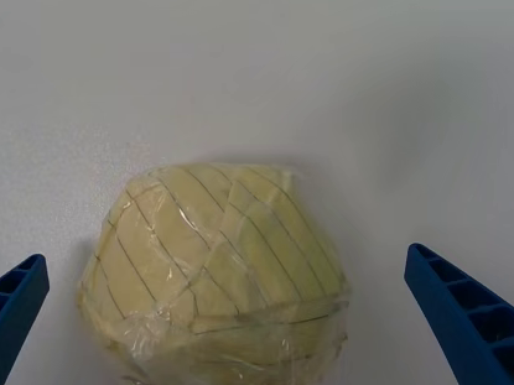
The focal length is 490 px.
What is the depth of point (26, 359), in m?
0.157
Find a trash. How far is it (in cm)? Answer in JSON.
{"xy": [219, 289], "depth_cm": 10.0}
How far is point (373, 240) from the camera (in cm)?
16.4
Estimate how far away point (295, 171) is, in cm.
16.7
